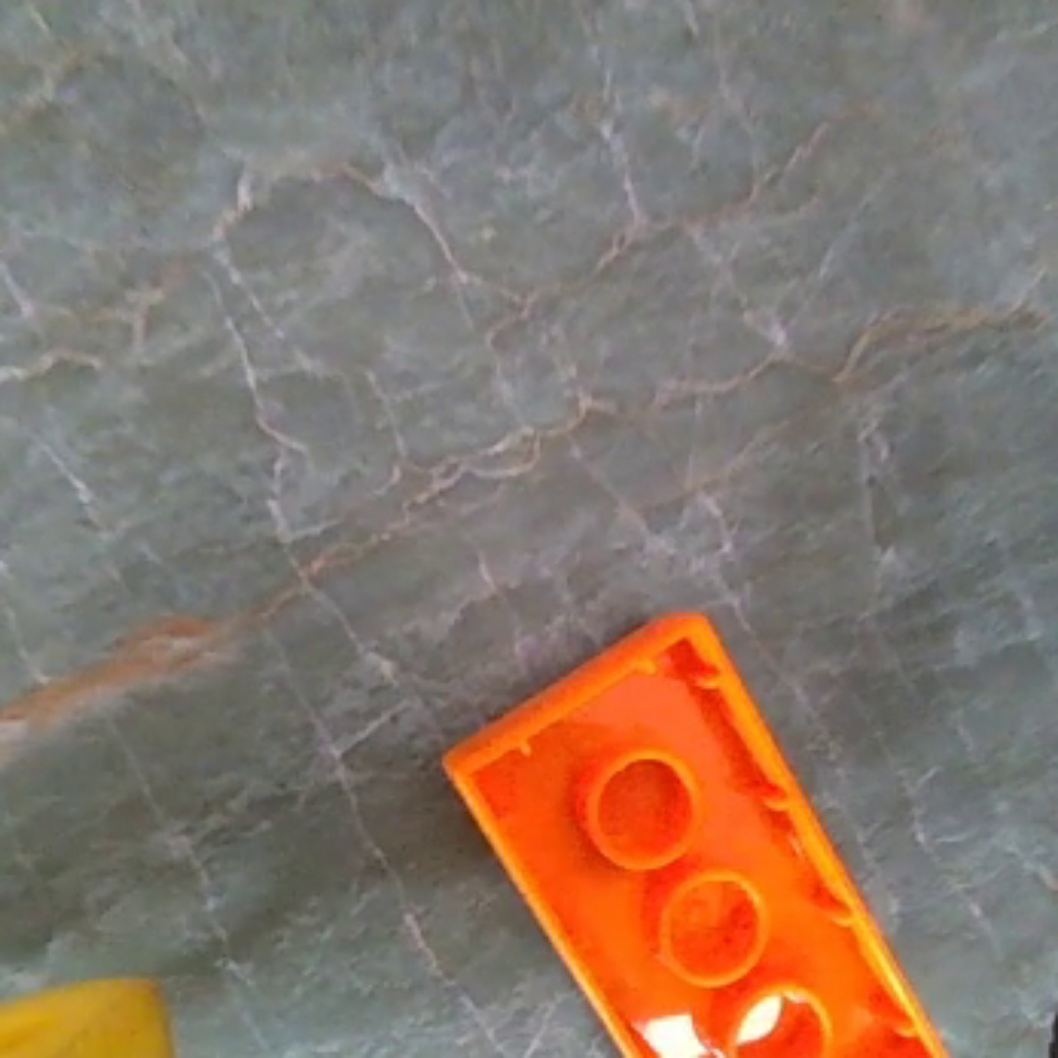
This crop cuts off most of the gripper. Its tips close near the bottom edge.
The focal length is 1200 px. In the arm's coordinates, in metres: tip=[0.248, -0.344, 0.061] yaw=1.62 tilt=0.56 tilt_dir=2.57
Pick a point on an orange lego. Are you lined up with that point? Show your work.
Orange lego: at (699, 910)
Where the gripper would land: (467, 893)
Gap right in the image ≈ 0.024 m
Gap up in the image ≈ -0.001 m
Image right, in the arm's axes = (cos(yaw), sin(yaw)) = (cos(1.62), sin(1.62)) = (-0.049, 0.999)
Image up, in the arm's axes = (-sin(yaw), cos(yaw)) = (-0.999, -0.049)
Move = gap right * image right + gap up * image up = 0.024 * (-0.049, 0.999) + (-0.001) * (-0.999, -0.049) = (0.000, 0.024) m
New position = tip + move = (0.248, -0.344) + (0.000, 0.024) = (0.248, -0.320) m
Distance to move = sqrt(0.000^2 + 0.024^2) = 0.024 m
Lined up (within 0.02 m)? 0.024 >= 0.02, so no
